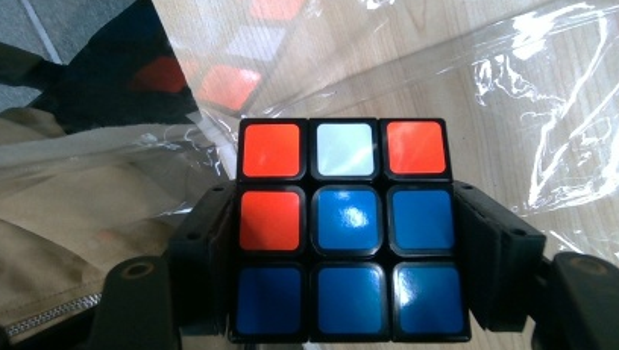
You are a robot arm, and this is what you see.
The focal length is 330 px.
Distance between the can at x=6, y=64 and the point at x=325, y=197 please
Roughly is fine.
I don't see the can anywhere in the frame.
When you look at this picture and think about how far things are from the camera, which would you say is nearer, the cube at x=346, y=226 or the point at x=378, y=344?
the cube at x=346, y=226
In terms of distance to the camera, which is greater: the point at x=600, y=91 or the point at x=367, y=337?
the point at x=600, y=91
